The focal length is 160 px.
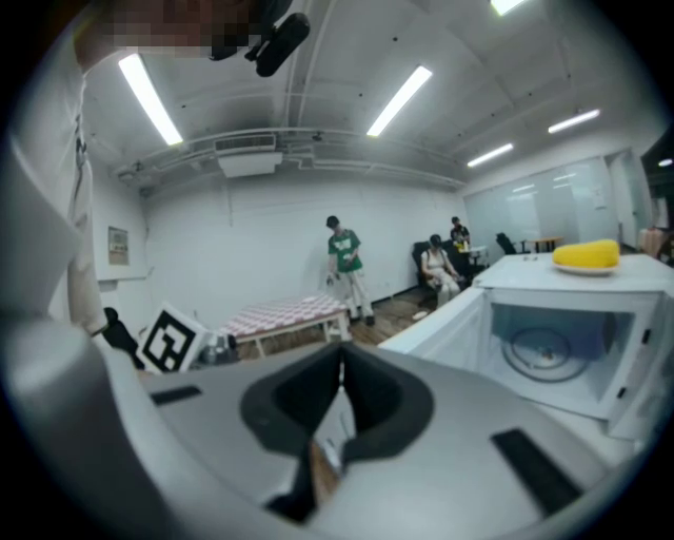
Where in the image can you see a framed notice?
(117,246)

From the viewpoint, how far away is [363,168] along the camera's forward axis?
283.3 cm

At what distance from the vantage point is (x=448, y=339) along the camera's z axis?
20.3 centimetres

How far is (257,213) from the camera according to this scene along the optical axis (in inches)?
101.98

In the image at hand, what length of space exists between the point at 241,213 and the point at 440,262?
345.8 centimetres

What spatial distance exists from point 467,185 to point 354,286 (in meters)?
5.168

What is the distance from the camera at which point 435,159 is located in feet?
12.077

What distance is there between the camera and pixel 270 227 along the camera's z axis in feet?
8.736

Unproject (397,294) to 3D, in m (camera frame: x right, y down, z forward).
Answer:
(1.288, 0.676, 3.451)

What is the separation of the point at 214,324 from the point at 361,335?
2536mm

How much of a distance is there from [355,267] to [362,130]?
2913 mm

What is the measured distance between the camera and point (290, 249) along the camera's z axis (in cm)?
277.0

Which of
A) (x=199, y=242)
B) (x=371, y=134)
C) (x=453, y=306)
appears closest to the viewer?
(x=453, y=306)

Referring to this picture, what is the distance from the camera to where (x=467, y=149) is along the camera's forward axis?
3.288 metres

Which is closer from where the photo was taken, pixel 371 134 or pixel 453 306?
pixel 453 306

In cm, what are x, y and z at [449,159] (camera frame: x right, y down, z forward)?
(320.7, -311.0, 364.7)

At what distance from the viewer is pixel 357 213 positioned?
322.0 cm

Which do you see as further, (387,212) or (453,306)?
(387,212)
